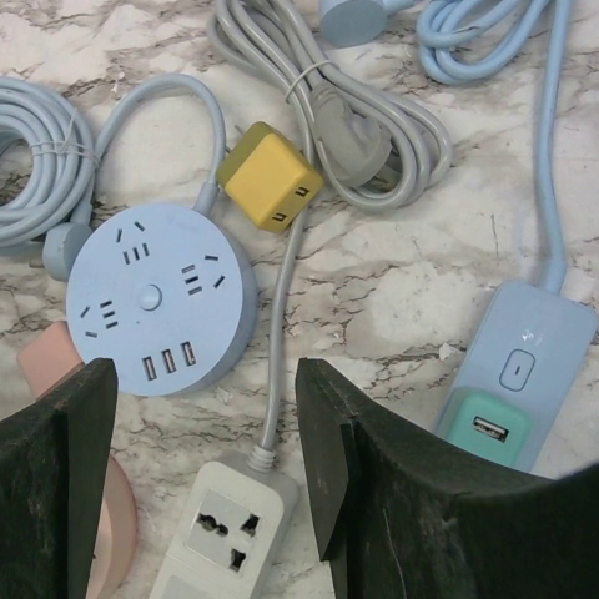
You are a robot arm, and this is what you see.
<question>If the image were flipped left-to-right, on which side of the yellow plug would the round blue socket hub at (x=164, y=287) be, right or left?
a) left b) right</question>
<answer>b</answer>
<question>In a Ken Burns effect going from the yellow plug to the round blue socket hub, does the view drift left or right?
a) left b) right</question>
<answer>a</answer>
